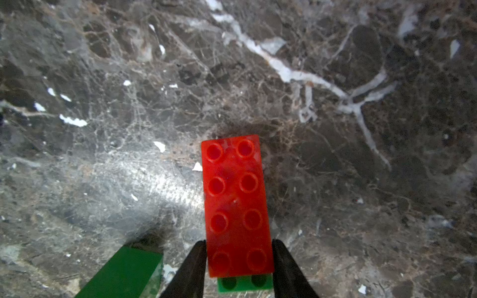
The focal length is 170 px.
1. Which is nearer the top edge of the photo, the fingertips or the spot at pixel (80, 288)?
the fingertips
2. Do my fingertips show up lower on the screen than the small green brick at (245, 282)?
nope
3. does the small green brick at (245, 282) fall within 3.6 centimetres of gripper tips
yep
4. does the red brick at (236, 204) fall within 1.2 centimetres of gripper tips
nope
